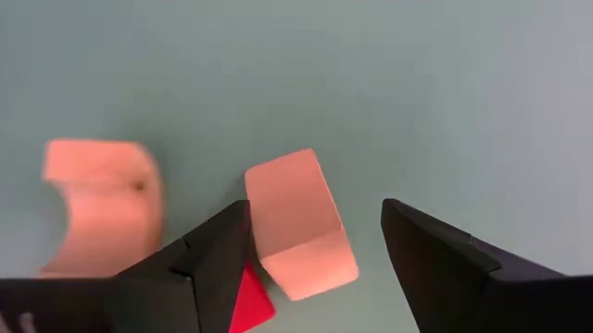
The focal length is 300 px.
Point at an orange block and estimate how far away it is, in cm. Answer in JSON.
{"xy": [308, 260], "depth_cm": 10.1}
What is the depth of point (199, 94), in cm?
12.6
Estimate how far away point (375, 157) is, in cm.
12.4
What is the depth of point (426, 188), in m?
0.124
